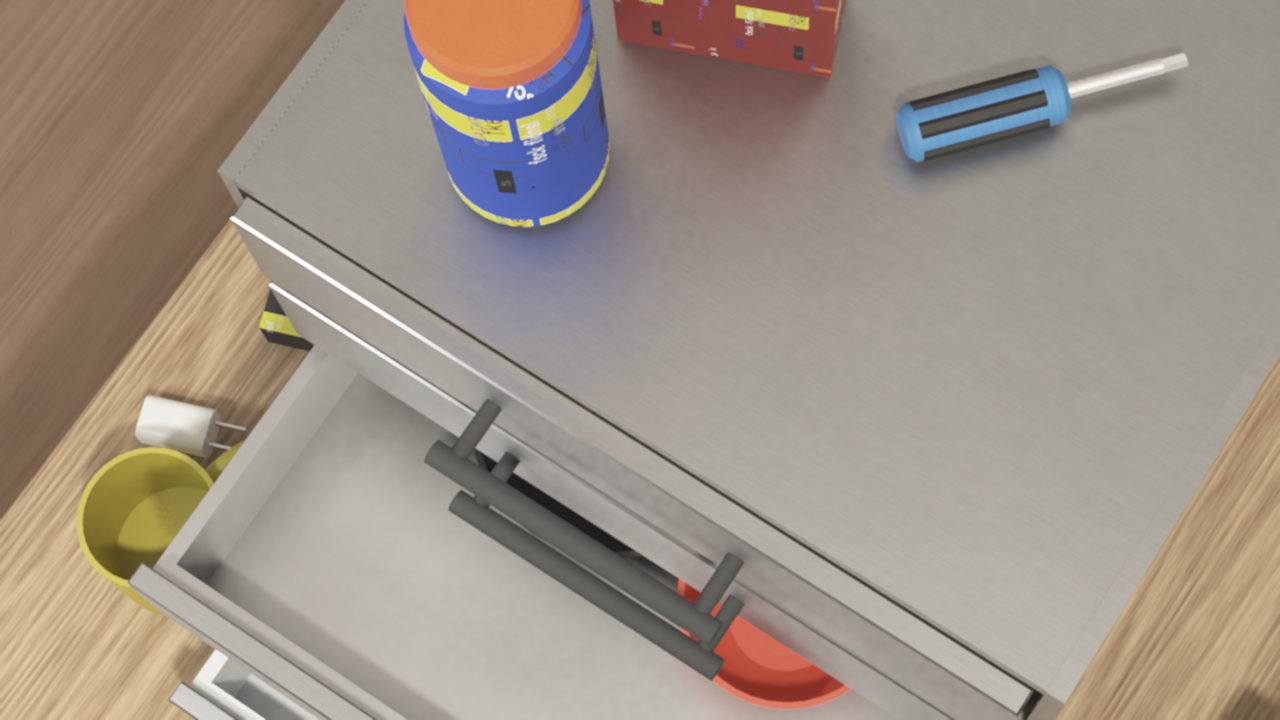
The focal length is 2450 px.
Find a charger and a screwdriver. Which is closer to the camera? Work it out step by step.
Charger: at (181, 426), depth ≈ 137.0 cm
Screwdriver: at (1005, 107), depth ≈ 94.9 cm
Compare the depths: 94.9 < 137.0
Answer: screwdriver
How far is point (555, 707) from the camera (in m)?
1.159
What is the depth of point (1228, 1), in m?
0.984
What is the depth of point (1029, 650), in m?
0.911
